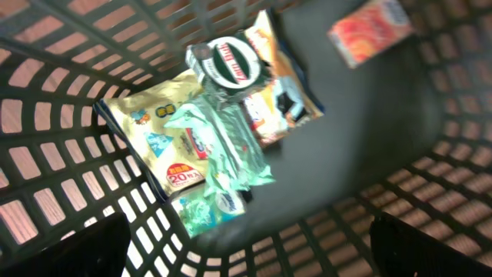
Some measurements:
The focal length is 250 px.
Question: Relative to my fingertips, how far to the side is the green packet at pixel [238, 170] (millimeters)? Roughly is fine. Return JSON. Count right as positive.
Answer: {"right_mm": -8}

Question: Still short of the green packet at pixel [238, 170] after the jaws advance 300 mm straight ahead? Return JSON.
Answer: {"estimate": false}

